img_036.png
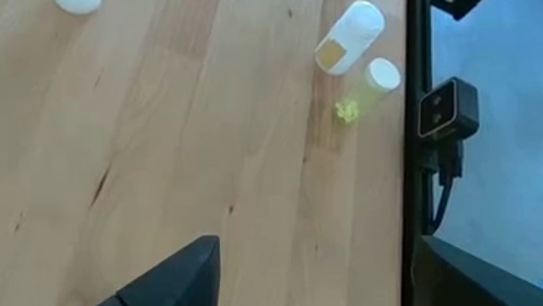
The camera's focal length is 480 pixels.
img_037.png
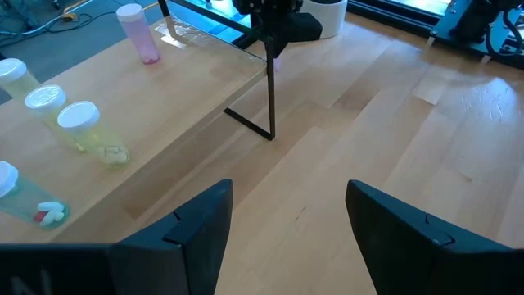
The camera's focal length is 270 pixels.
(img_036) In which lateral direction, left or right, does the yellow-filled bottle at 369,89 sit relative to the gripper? Right
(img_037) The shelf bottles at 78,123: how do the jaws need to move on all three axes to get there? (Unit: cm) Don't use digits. Left fifteen centimetres; up one centimetre; forward nine centimetres
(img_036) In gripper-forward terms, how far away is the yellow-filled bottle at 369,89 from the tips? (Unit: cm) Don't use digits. Twenty-seven centimetres
